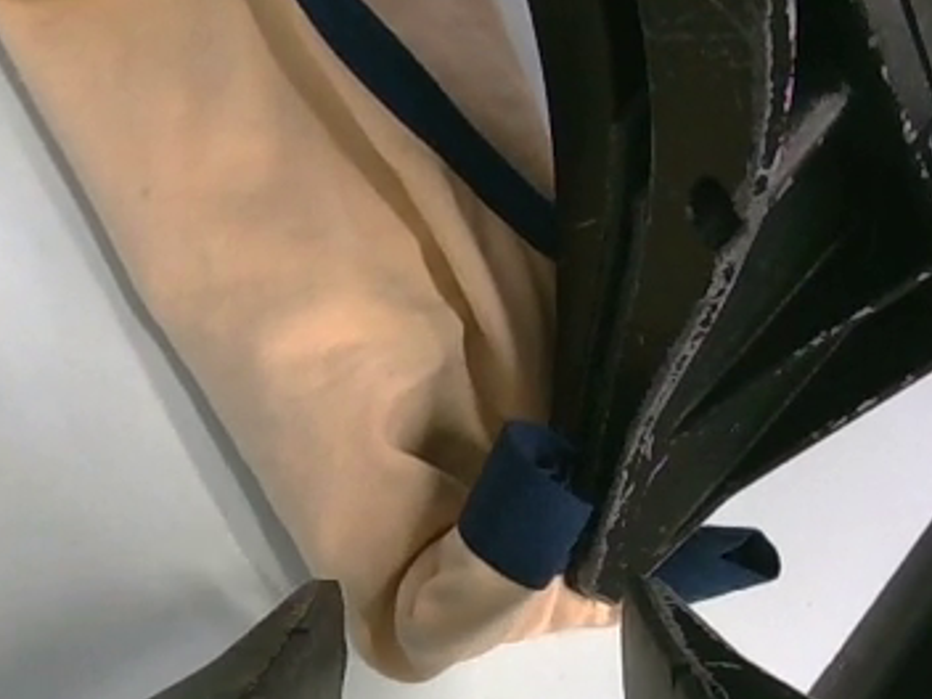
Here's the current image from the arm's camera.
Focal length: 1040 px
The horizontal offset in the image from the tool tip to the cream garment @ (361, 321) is 16mm left.
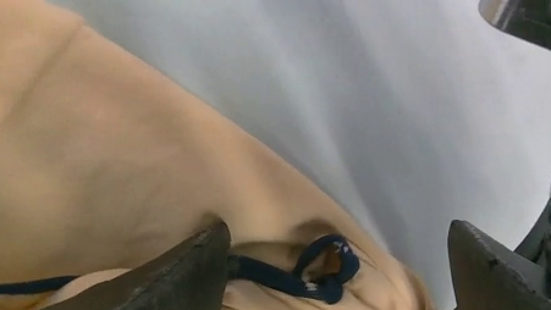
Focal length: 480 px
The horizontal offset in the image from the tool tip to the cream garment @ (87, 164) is 67mm left.
